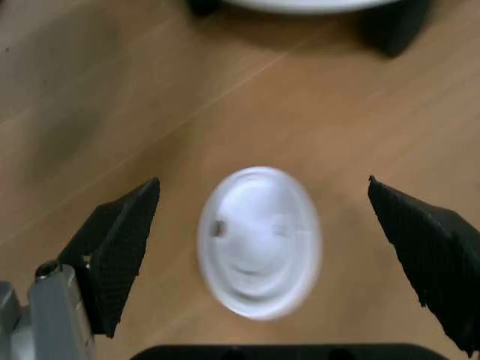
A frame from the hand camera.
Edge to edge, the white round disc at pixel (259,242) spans 0.104 metres.
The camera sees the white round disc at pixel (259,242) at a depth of 0.201 metres.
